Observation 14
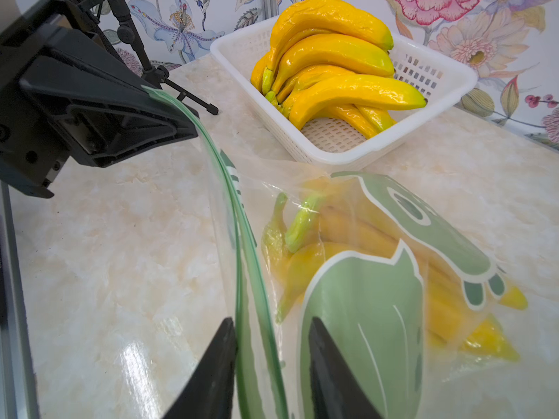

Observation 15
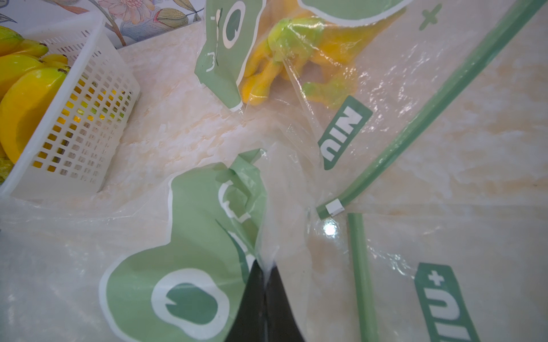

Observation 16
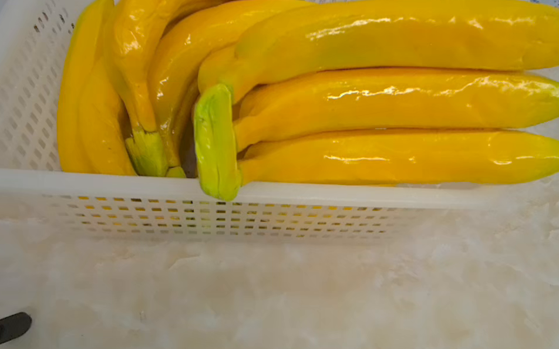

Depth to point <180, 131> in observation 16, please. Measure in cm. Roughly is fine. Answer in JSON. {"result_cm": 30}
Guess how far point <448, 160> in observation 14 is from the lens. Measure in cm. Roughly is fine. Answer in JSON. {"result_cm": 37}
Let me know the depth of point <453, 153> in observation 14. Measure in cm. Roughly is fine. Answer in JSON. {"result_cm": 38}
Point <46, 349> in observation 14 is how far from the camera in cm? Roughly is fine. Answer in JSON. {"result_cm": 27}
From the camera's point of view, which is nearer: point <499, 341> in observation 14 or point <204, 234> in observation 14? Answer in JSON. {"result": "point <499, 341> in observation 14"}
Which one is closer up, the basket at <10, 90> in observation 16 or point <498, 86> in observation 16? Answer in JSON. {"result": "point <498, 86> in observation 16"}
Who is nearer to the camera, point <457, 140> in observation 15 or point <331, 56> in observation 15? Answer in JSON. {"result": "point <331, 56> in observation 15"}
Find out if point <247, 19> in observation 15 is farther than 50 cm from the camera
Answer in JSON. {"result": false}
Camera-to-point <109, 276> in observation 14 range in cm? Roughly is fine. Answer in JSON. {"result_cm": 31}
